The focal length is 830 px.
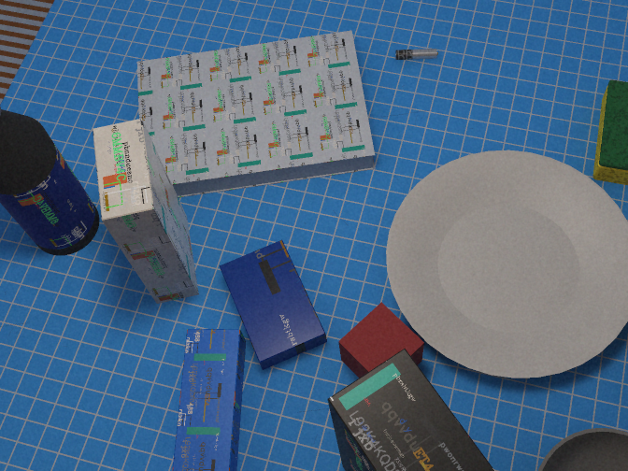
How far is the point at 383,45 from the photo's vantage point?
0.91m

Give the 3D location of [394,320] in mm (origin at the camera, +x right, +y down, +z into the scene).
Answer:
(69, 73, 716)

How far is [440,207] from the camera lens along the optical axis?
806mm

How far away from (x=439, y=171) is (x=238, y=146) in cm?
20.1

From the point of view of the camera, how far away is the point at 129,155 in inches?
26.10

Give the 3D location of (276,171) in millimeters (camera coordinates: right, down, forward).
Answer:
(-37, -63, 827)

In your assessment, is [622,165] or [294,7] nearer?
[622,165]

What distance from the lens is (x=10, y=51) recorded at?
179.7cm

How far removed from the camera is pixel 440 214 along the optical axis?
2.640 ft

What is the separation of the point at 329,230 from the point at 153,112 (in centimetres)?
22.2

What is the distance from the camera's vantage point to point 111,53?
36.79 inches

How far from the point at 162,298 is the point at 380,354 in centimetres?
22.0

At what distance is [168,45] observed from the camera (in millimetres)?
934

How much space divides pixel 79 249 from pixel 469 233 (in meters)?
0.38

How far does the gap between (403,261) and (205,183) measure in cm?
21.3

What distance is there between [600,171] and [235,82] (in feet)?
1.24

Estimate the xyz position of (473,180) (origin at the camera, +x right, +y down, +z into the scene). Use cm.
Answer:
(15.6, -5.3, 81.3)

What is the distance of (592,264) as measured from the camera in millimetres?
772

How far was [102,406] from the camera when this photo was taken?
2.477ft
